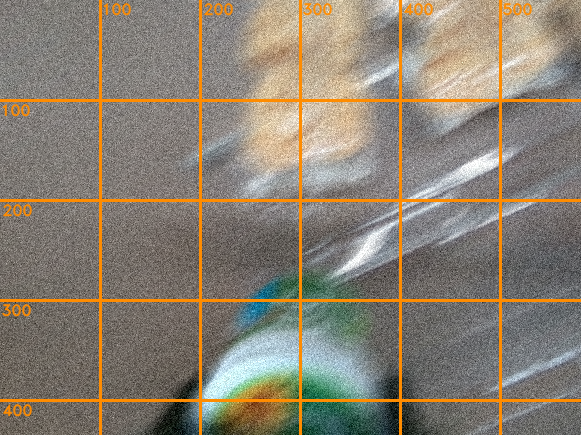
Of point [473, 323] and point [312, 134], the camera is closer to point [312, 134].
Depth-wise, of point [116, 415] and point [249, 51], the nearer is point [249, 51].
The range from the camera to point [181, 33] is 289 mm.
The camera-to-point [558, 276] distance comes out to 286 mm.
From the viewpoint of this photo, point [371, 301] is 299 mm away.
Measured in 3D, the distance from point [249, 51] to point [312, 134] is 62 mm.
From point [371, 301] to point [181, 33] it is 196 mm.
